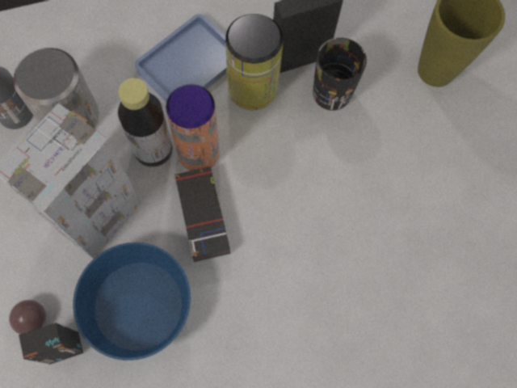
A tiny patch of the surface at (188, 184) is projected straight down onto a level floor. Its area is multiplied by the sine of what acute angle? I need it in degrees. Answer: 90
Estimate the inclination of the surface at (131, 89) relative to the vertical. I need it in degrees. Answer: 90
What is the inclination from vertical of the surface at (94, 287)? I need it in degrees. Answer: 15
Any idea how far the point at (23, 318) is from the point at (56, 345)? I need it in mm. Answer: 82
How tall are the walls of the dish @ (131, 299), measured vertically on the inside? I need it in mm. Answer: 42
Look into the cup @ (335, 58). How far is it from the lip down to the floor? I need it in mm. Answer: 78
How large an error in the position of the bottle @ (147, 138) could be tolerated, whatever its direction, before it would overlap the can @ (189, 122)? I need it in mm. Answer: 7
